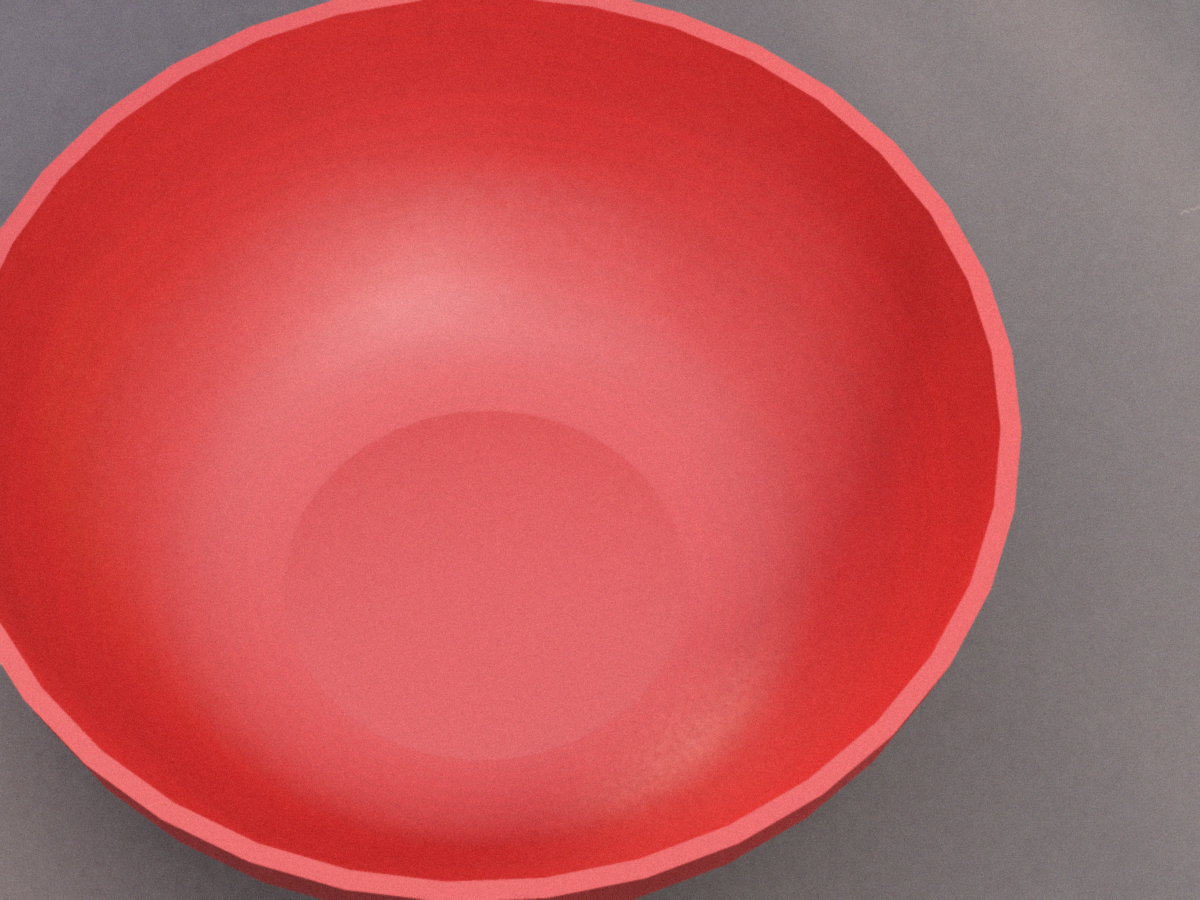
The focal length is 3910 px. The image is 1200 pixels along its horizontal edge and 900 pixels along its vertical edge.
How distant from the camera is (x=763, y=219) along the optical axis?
622 millimetres

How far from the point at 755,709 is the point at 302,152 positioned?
0.380 feet

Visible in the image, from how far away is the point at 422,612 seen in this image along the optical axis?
614mm

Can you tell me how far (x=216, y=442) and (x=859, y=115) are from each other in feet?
0.377

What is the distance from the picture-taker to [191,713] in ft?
1.950

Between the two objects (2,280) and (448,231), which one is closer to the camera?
(2,280)

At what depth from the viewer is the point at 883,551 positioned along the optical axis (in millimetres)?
600

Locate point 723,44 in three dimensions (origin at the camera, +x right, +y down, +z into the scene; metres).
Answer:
(0.019, -0.063, 0.609)

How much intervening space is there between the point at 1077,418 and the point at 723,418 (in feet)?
0.194

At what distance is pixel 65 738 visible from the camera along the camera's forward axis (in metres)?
0.545

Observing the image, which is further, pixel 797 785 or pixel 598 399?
pixel 598 399

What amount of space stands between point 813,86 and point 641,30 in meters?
0.029

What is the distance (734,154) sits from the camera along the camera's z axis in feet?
2.035

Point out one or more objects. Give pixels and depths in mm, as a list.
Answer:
- bowl [490, 448]: 630 mm

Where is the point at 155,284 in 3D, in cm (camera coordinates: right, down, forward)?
(-7.0, -2.6, 61.7)

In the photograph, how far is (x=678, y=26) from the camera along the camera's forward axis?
2.005 ft

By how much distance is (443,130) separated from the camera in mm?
629
